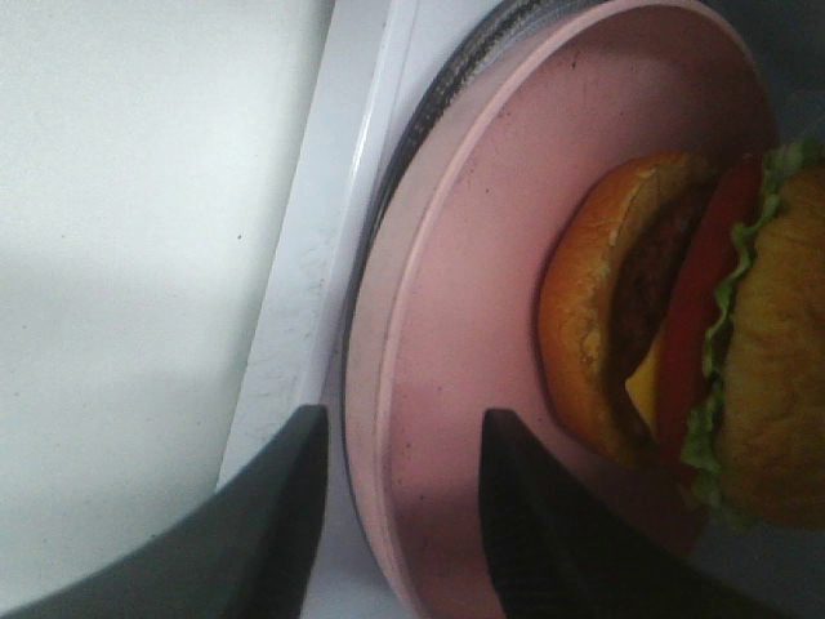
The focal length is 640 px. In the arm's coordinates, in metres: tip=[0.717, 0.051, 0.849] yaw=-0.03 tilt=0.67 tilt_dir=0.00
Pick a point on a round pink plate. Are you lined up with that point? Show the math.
Round pink plate: at (490, 232)
Where the gripper would land if lowered straight down: (372, 422)
Error right in the image ≈ 0.061 m
Error up in the image ≈ 0.024 m
Image right, in the arm's axes = (cos(yaw), sin(yaw)) = (cos(-0.03), sin(-0.03)) = (1.000, -0.030)
Image up, in the arm's axes = (-sin(yaw), cos(yaw)) = (0.030, 1.000)
Move = error right * image right + error up * image up = 0.061 * (1.000, -0.030) + 0.024 * (0.030, 1.000) = (0.062, 0.022) m
Target = tip + move = (0.717, 0.051) + (0.062, 0.022) = (0.779, 0.073) m
Distance to move = sqrt(0.062^2 + 0.022^2) = 0.066 m
Lined up (within 0.02 m)? 0.066 >= 0.02, so no
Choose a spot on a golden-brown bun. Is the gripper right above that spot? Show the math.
Golden-brown bun: at (780, 355)
Where the gripper would land if lowered straight down: (372, 422)
Error right in the image ≈ 0.071 m
Error up in the image ≈ 0.012 m
Image right, in the arm's axes = (cos(yaw), sin(yaw)) = (cos(-0.03), sin(-0.03)) = (1.000, -0.030)
Image up, in the arm's axes = (-sin(yaw), cos(yaw)) = (0.030, 1.000)
Move = error right * image right + error up * image up = 0.071 * (1.000, -0.030) + 0.012 * (0.030, 1.000) = (0.071, 0.010) m
Target = tip + move = (0.717, 0.051) + (0.071, 0.010) = (0.788, 0.061) m
Distance to move = sqrt(0.071^2 + 0.010^2) = 0.072 m
Lined up (within 0.02 m)? 0.072 >= 0.02, so no
